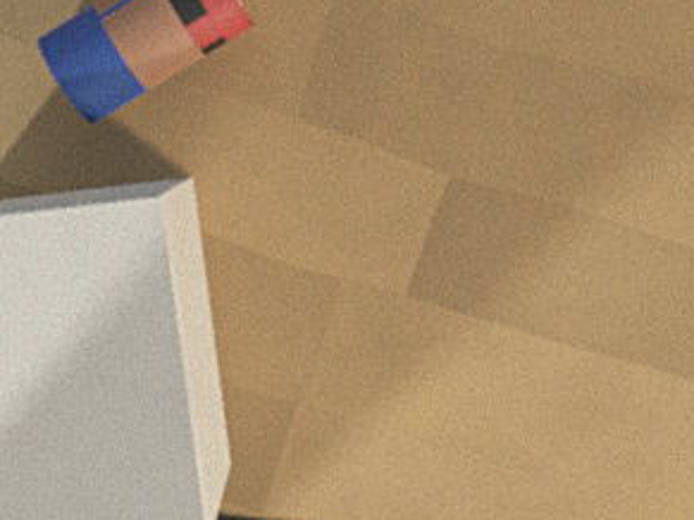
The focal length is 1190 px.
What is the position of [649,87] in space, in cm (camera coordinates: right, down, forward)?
(8.2, -4.7, 32.6)

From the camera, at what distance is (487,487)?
339 mm

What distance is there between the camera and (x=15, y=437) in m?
0.27

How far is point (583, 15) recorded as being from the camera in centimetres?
32.3

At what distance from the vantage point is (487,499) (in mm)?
340

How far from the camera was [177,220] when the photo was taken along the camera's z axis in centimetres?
28.5

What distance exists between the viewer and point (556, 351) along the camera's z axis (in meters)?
0.34

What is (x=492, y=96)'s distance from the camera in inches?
12.81

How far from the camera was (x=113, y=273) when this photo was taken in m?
0.27
